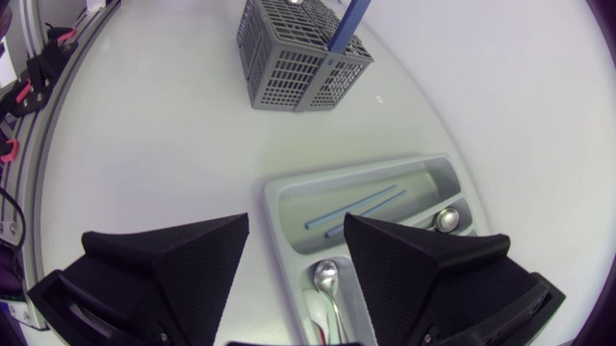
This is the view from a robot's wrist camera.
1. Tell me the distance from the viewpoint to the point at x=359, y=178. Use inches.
It's about 10.6 in away.
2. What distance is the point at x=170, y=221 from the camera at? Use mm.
The camera is 190 mm from the point at x=170, y=221.
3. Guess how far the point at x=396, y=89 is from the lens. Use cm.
The depth is 51.7 cm.
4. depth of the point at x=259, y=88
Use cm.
Its depth is about 27.6 cm.
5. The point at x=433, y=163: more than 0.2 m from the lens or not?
Yes.
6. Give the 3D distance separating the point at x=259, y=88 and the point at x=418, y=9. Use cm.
Close to 67.7 cm.
